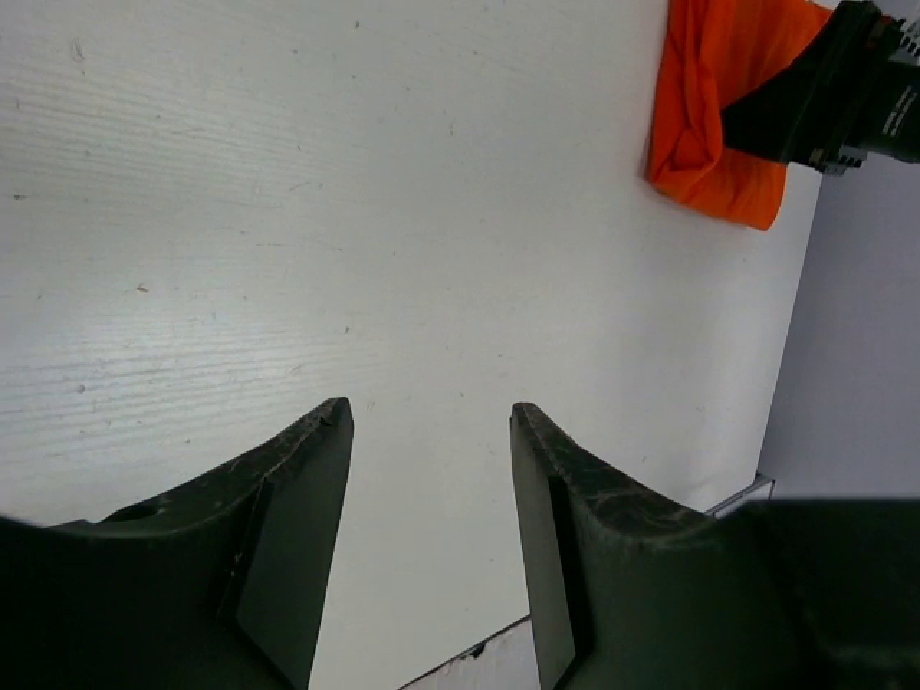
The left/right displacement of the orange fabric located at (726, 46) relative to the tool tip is 8 in right.
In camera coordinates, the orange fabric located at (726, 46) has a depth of 17 in.
